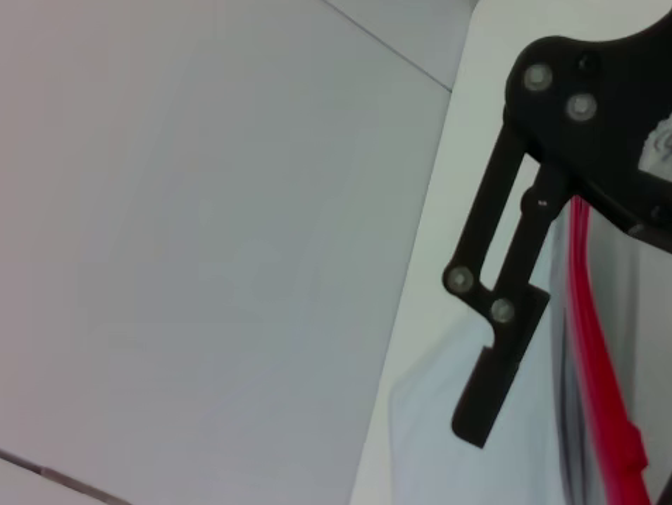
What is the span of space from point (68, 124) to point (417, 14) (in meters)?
0.349

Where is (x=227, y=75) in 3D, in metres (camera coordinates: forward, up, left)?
(0.624, 0.128, 0.078)

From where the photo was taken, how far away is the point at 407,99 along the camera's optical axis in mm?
717

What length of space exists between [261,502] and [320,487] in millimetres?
44

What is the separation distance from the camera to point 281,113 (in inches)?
25.08

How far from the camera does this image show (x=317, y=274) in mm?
596

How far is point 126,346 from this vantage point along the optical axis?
495 mm

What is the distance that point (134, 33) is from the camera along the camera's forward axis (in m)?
0.594

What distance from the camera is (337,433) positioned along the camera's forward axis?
55.2 centimetres

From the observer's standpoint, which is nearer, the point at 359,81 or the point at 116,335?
the point at 116,335

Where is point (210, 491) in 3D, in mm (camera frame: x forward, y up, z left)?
(485, -133, 70)

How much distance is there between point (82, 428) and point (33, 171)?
0.154 m

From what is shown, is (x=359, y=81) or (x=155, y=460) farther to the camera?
(x=359, y=81)

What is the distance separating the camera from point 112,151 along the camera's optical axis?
1.789ft

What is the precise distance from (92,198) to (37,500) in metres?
0.178

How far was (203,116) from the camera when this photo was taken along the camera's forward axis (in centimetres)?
59.6

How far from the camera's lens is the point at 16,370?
0.458 metres

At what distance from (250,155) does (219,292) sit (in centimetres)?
11.2

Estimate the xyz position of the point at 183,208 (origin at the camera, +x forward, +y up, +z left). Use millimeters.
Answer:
(556, 29, 98)

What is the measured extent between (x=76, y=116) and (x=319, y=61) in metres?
0.214
